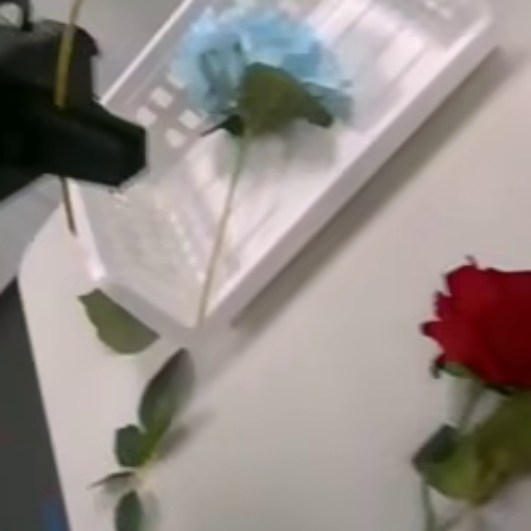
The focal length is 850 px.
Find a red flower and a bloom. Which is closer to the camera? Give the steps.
Red flower: at (521, 332), depth ~ 43.5 cm
Bloom: at (215, 61), depth ~ 73.4 cm
Comparison: 43.5 < 73.4
Answer: red flower
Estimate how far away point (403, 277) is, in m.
0.578
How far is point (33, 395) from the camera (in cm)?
228.8
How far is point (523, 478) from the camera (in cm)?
44.2
